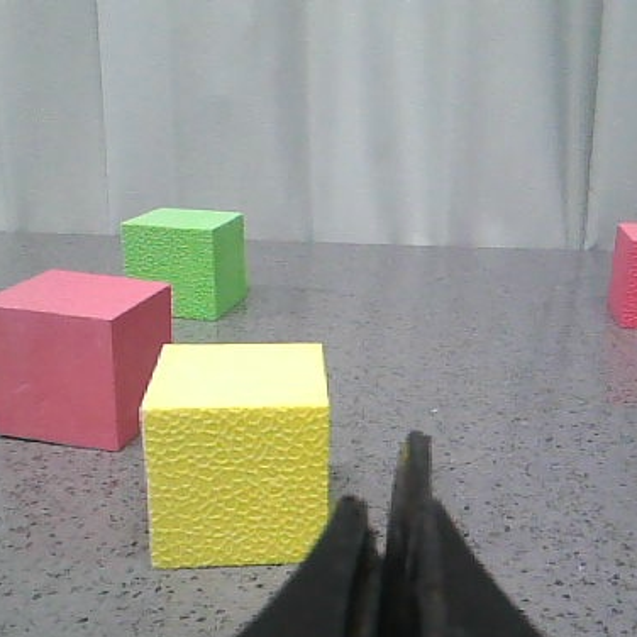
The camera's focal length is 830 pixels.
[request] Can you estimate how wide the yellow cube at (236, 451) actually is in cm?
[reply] 5.9
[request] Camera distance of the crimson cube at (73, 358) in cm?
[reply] 35.0
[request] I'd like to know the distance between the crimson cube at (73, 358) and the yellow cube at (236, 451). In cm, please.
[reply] 11.9
